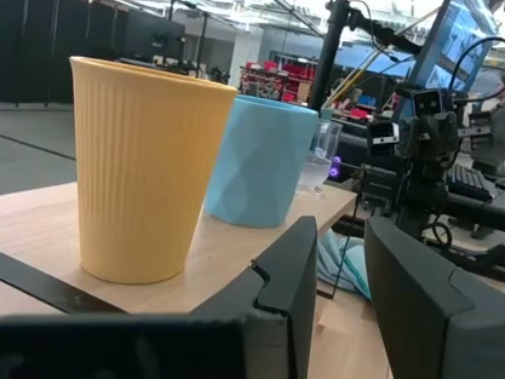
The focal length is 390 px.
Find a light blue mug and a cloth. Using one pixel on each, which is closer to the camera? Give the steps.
Light blue mug: pixel (269, 130), depth ≈ 28.5 cm
Cloth: pixel (331, 245), depth ≈ 60.7 cm
Comparison: 28.5 < 60.7
Closer to the camera: light blue mug
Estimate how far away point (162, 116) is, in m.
0.17
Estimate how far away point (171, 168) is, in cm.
18.6
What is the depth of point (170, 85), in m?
0.17
